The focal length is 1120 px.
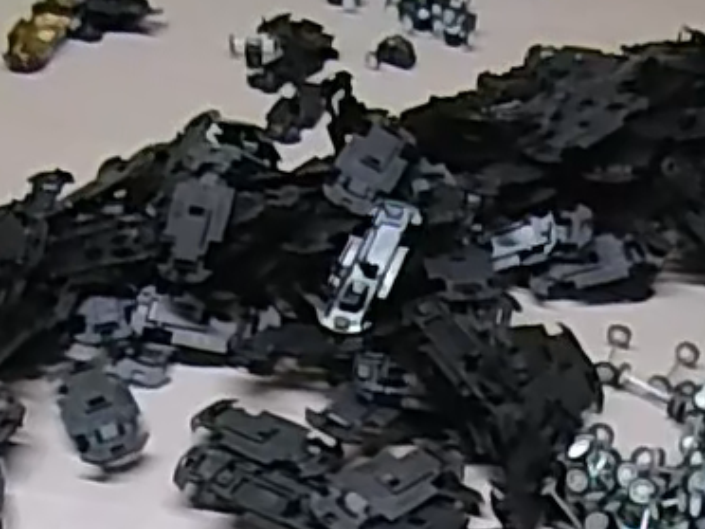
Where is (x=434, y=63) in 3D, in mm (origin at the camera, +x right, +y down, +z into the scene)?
(53, -126, 724)

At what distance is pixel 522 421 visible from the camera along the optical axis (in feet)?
1.42

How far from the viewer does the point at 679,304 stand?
52.0 cm

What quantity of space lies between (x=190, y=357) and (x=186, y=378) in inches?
0.51

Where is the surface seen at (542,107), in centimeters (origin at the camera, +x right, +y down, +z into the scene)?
(9.7, -7.9, 57.6)

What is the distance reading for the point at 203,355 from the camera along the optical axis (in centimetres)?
50.5

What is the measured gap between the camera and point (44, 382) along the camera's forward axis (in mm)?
495

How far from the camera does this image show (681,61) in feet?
1.99

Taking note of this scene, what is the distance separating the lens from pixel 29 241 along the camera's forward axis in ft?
1.70

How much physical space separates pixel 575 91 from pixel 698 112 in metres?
0.06

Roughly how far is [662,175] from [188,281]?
23.4 cm

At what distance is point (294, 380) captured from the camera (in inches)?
19.59

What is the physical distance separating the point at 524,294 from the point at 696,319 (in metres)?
0.08

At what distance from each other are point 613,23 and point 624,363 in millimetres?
336

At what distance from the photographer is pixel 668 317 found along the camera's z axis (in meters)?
0.51

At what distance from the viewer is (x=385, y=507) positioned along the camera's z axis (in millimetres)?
415

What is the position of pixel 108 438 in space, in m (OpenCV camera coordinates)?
(-0.099, 0.072, 0.455)
